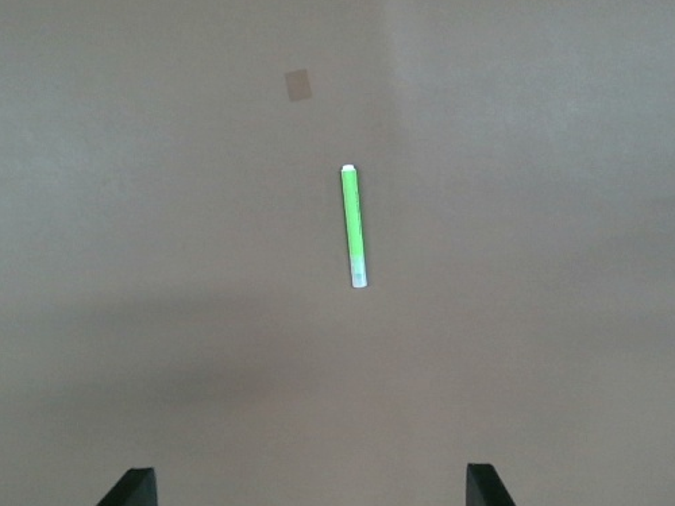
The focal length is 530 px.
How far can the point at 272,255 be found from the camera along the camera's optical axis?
0.580m

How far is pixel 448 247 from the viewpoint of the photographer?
0.574 m

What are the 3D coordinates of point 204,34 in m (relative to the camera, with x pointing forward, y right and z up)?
(0.552, -0.137, 0.226)

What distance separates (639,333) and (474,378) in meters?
0.193

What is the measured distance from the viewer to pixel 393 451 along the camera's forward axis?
60.5cm

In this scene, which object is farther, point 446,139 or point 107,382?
point 107,382

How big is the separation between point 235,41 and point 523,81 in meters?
0.302

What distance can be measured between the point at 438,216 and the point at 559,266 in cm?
14.7

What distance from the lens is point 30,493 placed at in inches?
24.59

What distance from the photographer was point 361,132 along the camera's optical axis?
0.560 metres

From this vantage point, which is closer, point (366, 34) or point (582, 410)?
point (366, 34)

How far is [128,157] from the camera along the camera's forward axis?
1.871 ft

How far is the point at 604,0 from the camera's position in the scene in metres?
0.536

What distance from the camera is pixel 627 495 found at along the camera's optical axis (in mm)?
605

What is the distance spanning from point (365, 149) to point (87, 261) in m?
0.332

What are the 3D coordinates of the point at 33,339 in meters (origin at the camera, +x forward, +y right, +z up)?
(0.599, -0.349, -0.099)

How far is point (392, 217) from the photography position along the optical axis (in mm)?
571

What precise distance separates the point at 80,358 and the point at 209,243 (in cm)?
20.5

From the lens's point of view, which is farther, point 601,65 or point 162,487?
point 162,487

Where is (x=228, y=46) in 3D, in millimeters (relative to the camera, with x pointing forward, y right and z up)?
(553, -112, 214)

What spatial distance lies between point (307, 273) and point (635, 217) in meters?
0.364
